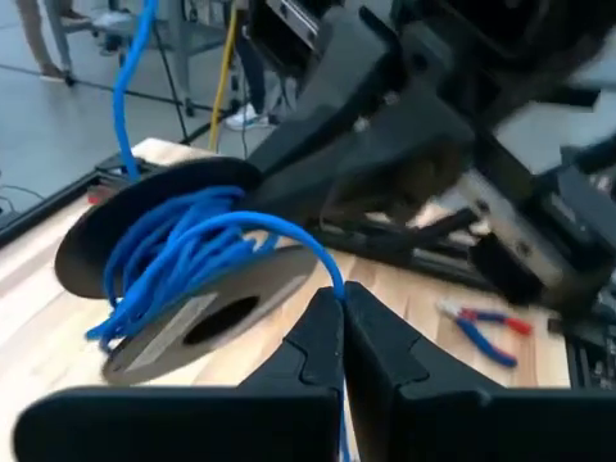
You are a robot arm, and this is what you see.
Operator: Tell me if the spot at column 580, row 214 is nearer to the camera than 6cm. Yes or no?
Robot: no
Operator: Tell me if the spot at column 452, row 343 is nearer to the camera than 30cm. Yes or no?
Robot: no
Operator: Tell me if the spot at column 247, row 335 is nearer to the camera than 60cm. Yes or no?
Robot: yes
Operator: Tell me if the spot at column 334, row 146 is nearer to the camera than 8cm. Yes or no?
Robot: no
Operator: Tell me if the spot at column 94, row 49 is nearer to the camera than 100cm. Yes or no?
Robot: no
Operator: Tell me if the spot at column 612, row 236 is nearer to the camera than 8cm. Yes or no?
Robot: no
